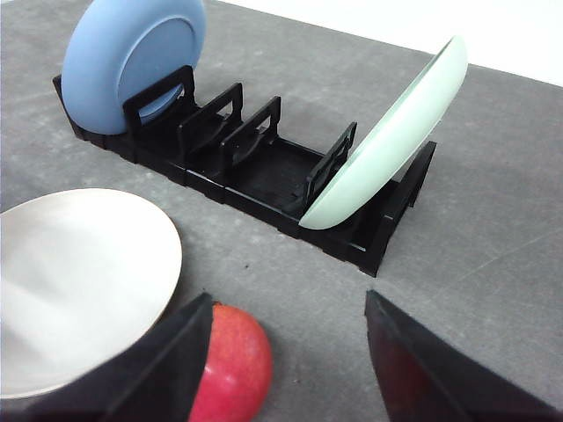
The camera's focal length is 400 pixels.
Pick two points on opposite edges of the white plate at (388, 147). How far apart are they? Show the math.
Physical size ≈ 16.0 cm
Opposite edges: (320, 229), (465, 53)
Size in pixels = sqrt((465 - 320)^2 + (229 - 53)^2) = 228 px
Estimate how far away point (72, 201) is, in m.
0.392
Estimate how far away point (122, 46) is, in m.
0.354
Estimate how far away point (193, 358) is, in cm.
10.2
